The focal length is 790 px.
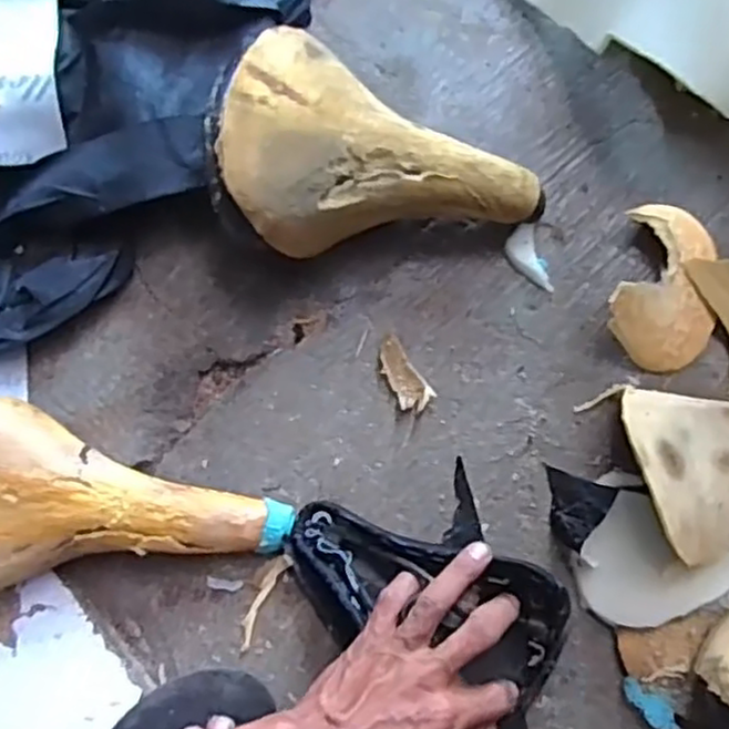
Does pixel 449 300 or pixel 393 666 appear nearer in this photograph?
pixel 393 666

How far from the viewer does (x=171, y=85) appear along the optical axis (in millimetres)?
603

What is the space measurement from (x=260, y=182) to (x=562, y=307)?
24.0 centimetres

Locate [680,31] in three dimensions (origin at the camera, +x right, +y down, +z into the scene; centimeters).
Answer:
(21.0, -22.1, 51.0)

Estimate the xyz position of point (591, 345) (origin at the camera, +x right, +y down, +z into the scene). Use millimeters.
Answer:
(170, -14, 583)

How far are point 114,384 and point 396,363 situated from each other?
0.704ft

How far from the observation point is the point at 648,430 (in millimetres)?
523

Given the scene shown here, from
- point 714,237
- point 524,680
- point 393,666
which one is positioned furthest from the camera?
point 714,237

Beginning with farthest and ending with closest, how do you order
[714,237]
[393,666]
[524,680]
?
[714,237] > [524,680] > [393,666]

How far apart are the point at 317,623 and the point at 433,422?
16.4 cm

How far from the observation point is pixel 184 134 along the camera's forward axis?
0.591 metres

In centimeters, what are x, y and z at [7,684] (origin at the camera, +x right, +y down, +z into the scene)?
(-24.5, 22.1, 57.5)

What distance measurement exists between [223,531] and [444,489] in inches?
6.22

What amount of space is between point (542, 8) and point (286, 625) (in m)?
0.508

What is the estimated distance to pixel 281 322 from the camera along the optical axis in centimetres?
61.6

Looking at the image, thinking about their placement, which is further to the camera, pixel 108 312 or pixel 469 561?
pixel 108 312

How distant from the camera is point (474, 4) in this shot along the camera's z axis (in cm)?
64.7

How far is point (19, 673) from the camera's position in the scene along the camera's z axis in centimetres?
57.7

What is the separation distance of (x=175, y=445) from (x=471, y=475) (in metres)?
0.222

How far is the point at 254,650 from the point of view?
0.572 m

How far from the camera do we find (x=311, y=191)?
0.547 m

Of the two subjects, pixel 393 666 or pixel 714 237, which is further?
pixel 714 237

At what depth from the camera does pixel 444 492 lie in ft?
1.897
